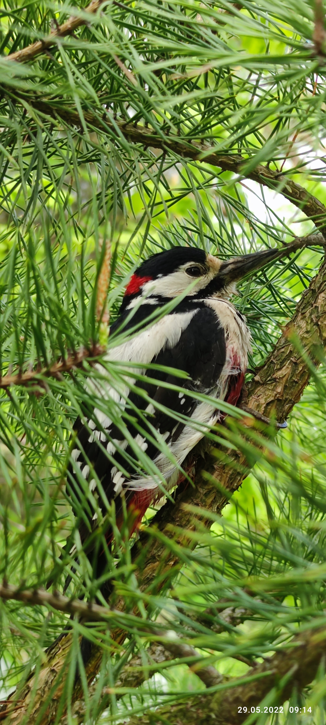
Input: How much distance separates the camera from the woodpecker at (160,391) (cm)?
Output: It's 39.6cm away.
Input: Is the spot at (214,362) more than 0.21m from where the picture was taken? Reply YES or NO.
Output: YES
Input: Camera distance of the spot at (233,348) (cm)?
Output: Around 40.9cm.
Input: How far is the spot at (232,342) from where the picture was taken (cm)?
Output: 41.0cm, roughly.
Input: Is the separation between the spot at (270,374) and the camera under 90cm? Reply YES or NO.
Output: YES
